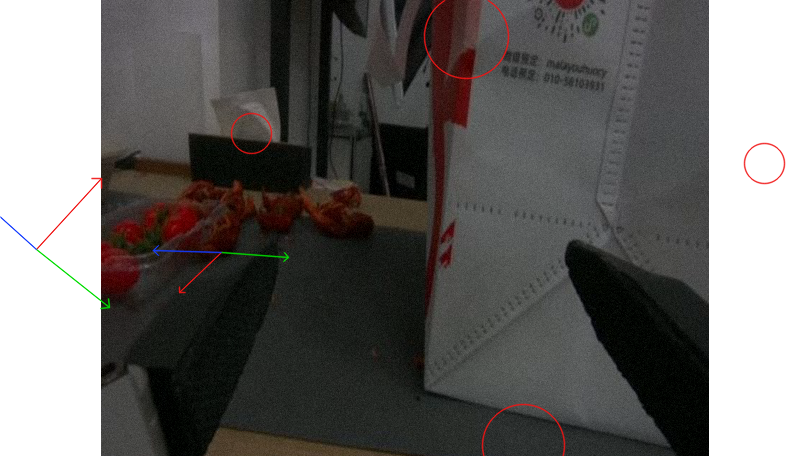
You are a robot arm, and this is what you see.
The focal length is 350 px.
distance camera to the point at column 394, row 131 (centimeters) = 274
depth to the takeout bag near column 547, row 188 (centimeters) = 19
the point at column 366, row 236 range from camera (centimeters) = 51
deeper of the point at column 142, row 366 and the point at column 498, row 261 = point at column 498, row 261
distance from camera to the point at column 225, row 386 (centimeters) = 8
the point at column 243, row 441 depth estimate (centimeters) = 18
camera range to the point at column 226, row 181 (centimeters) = 70
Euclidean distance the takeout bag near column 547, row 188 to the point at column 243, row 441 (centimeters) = 19
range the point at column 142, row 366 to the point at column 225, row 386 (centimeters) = 2
